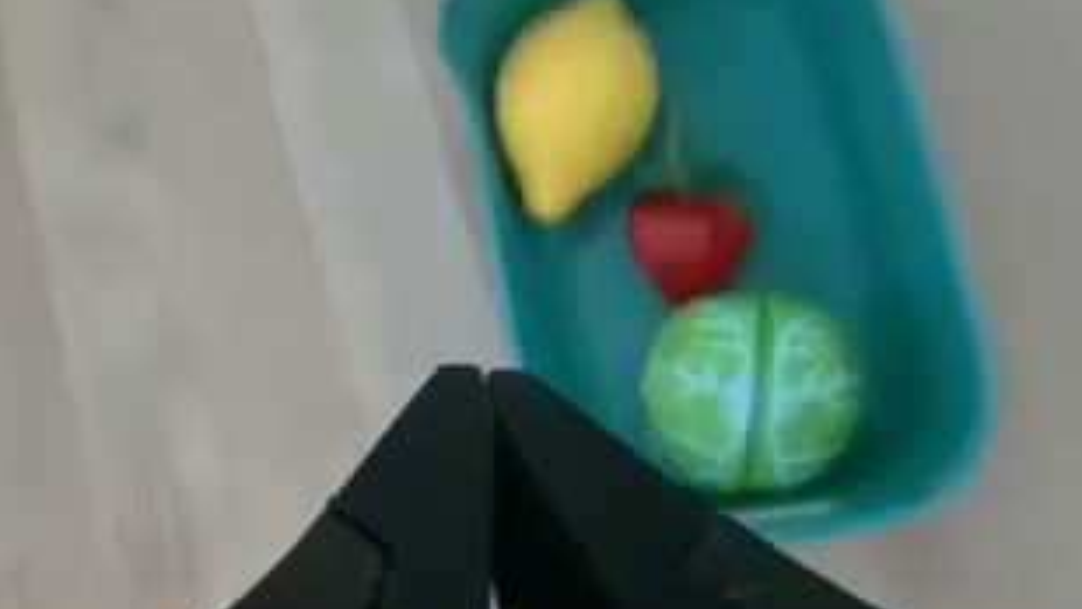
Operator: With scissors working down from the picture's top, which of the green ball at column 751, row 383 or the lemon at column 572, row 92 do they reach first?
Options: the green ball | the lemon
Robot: the lemon
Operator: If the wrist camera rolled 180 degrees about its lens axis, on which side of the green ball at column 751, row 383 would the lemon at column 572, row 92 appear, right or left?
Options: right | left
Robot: right
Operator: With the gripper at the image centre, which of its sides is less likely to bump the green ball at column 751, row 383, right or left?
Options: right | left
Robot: left
